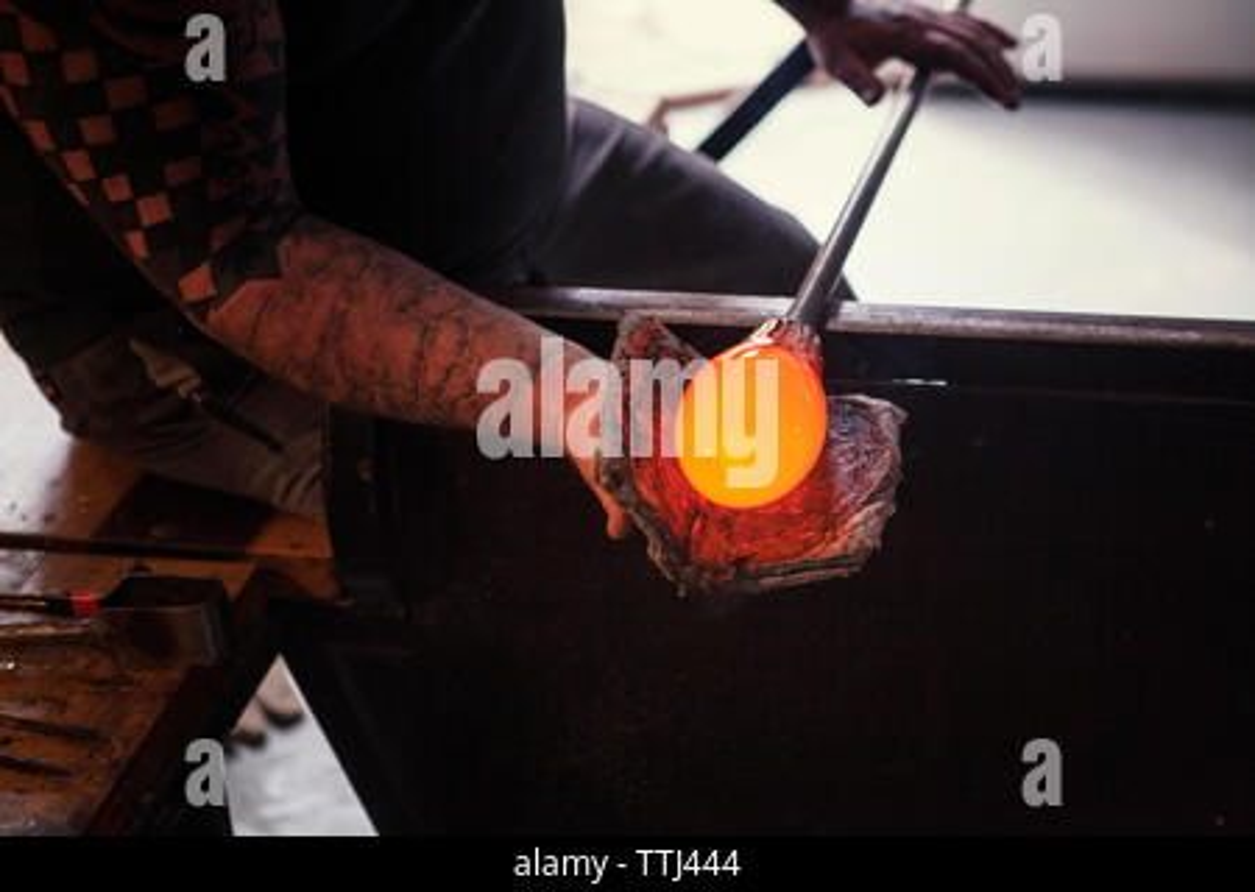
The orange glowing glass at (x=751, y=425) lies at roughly 1.15 m from the camera.
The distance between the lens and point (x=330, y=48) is 1.50 m.
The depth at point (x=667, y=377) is 1.26 m.
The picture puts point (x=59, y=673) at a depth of 1.45 m.
